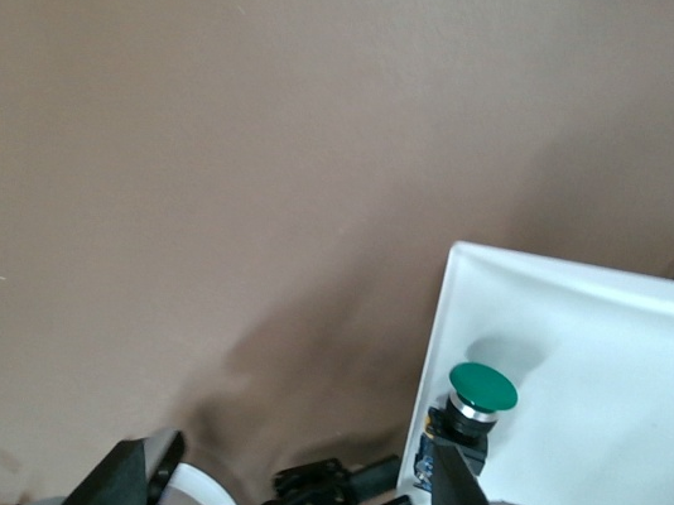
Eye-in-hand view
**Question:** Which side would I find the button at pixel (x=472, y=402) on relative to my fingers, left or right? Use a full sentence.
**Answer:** For alignment with the button at pixel (x=472, y=402), the direction of travel is right.

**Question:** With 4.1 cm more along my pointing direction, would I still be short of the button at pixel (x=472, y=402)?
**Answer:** Yes.

